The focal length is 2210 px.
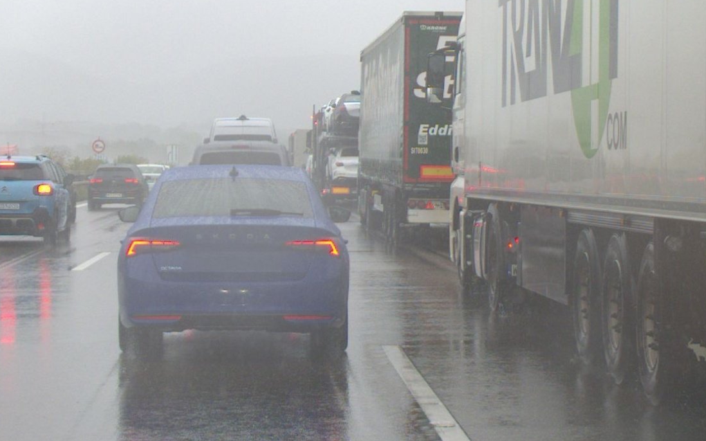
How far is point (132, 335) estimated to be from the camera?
1572cm

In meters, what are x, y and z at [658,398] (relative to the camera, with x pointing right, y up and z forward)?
(1.39, -0.81, 10.12)

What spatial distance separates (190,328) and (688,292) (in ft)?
20.2

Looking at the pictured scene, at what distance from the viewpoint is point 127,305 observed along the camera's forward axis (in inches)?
617

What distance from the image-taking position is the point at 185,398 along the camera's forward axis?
15.8 meters

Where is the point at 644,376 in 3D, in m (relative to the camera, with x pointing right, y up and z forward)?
(1.33, -0.71, 10.10)

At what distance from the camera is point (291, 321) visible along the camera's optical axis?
1573 cm

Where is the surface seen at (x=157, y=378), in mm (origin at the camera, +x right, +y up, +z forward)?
(-1397, -1119, 15717)

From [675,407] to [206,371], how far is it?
6101mm

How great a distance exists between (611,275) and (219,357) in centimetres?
600

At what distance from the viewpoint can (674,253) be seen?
33.3ft

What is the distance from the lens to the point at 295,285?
15.8 meters

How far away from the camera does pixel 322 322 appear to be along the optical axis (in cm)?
1584

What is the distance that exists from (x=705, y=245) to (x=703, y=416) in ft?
2.54

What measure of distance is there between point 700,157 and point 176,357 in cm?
516

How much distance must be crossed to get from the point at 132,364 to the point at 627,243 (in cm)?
630

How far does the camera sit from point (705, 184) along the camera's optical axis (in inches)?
400

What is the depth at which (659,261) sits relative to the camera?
10.2m
